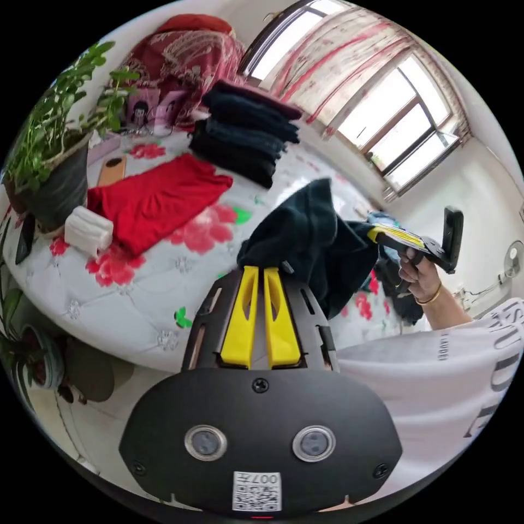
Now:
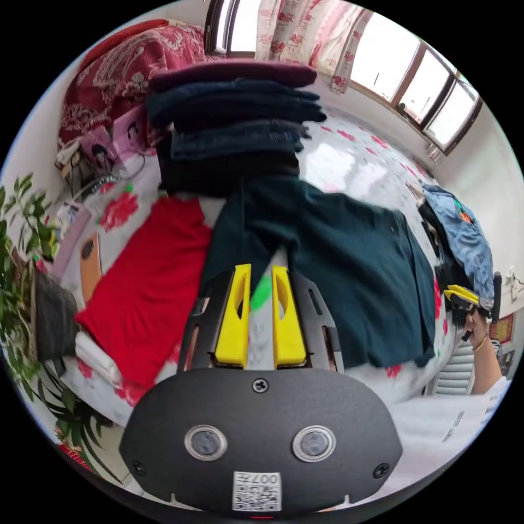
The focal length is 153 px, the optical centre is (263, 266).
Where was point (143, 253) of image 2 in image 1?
[170, 173]
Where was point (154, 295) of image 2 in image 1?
[173, 193]
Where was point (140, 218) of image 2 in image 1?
[165, 159]
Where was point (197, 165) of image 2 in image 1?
[219, 143]
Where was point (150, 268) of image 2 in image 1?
[174, 181]
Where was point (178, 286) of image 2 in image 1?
[193, 194]
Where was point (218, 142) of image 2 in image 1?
[237, 135]
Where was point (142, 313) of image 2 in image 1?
[159, 200]
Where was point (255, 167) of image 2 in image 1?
[251, 157]
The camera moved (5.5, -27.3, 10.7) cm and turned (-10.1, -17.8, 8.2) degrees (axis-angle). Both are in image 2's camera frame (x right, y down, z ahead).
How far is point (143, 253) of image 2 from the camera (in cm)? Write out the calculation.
In image 1: (170, 173)
Lens distortion: too large to triangulate
Depth by eye ≈ 26.5 cm
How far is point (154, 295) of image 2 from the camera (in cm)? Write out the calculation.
In image 1: (173, 193)
Lens distortion: too large to triangulate
Depth by eye ≈ 24.5 cm
